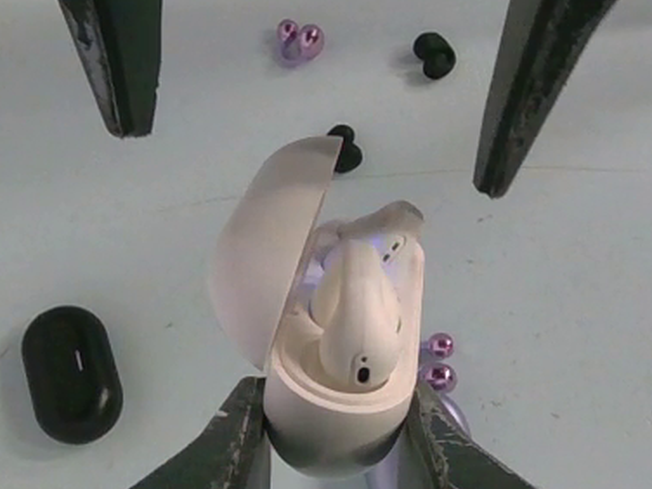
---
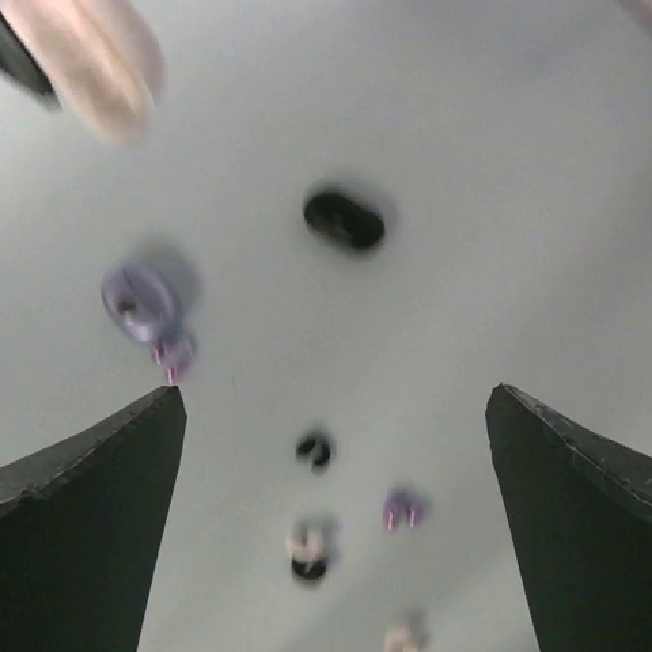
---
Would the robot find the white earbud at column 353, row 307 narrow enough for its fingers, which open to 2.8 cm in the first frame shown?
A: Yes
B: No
A
